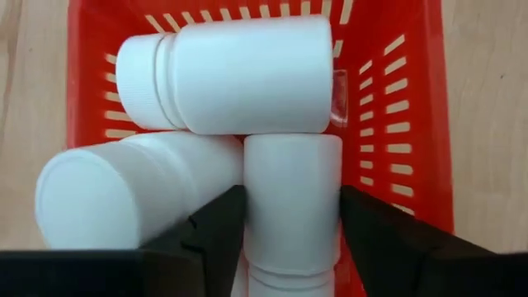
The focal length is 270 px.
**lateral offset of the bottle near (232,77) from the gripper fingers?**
0.8 in to the left

